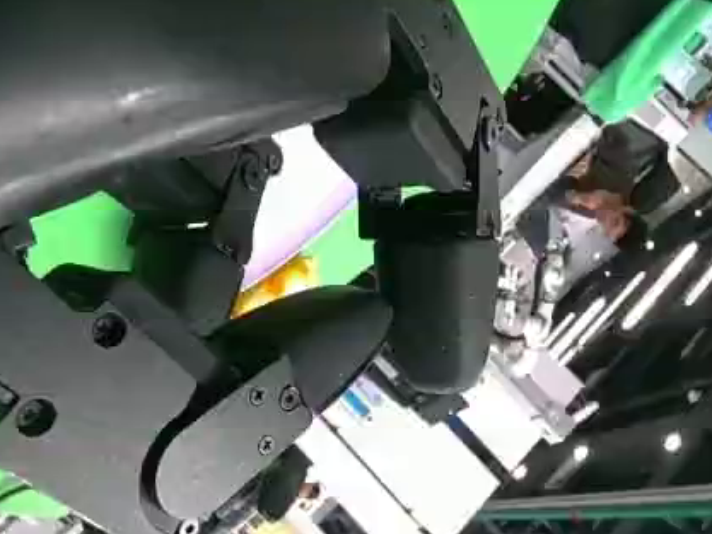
Input: how far away is the spot at (x=617, y=195) from the camera in this shot
Output: 299 cm
Input: If I'm looking through this camera, how far away is the spot at (x=494, y=398)?
Output: 354 cm
Input: Estimate the distance from the camera to the spot at (x=113, y=224).
Output: 30 cm
